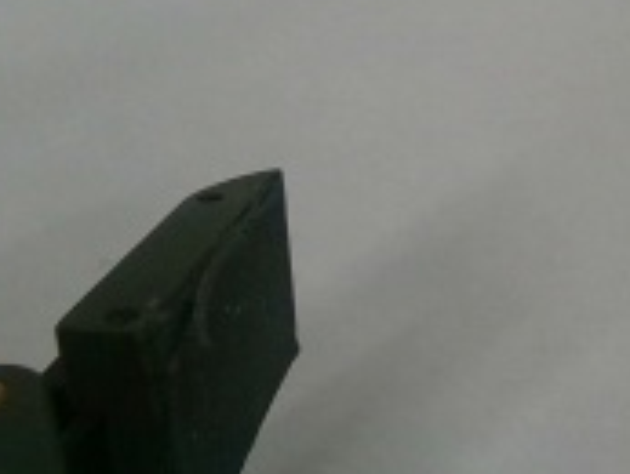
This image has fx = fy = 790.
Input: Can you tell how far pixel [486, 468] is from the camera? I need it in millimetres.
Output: 146 mm.
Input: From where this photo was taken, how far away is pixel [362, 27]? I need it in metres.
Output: 0.193 m.
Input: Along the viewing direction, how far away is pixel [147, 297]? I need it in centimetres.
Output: 7.4 cm.
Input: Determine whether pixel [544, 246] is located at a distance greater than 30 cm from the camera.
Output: Nope.
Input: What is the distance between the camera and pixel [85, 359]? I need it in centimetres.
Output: 7.1 cm.
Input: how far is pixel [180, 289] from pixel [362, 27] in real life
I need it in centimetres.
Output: 13.3 cm.
